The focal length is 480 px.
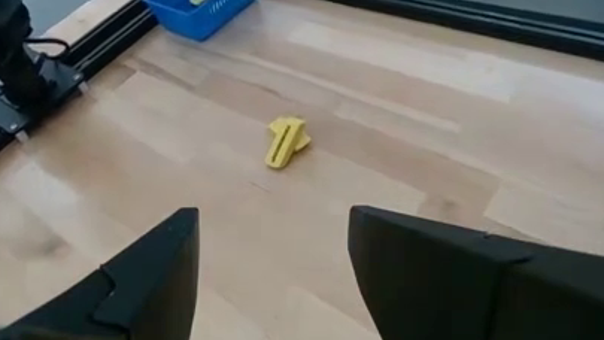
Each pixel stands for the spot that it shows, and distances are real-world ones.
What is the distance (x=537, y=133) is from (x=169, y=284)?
499mm

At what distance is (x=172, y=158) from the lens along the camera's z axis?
1.782 feet

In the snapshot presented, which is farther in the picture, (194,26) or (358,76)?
(194,26)

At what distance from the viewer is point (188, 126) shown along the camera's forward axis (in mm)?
574

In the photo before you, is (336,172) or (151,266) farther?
(336,172)

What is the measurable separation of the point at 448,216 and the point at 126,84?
1.470 feet

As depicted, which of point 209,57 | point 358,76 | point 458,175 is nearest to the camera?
point 458,175

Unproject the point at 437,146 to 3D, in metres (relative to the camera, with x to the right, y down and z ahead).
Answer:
(0.134, -0.024, 0.508)

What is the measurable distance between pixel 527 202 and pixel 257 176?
0.25 meters

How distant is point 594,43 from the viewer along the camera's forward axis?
0.55m

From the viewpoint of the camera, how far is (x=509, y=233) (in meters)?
0.44

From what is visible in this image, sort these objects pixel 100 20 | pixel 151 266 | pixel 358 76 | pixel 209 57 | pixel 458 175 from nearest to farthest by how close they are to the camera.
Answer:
pixel 151 266
pixel 458 175
pixel 358 76
pixel 209 57
pixel 100 20

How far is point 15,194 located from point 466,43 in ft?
1.86

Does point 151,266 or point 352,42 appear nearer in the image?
point 151,266

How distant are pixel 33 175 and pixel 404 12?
518mm

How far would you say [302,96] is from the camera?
0.58m

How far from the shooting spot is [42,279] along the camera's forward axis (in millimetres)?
460

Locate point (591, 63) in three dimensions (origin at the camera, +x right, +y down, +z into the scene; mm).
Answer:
(306, -115, 557)

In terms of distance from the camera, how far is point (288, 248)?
17.81 inches

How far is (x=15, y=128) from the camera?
0.58 meters

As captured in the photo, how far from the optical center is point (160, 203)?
1.651 ft

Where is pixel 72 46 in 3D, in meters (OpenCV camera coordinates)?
(-0.346, -0.186, 0.685)

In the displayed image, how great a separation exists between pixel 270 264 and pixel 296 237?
1.38 inches
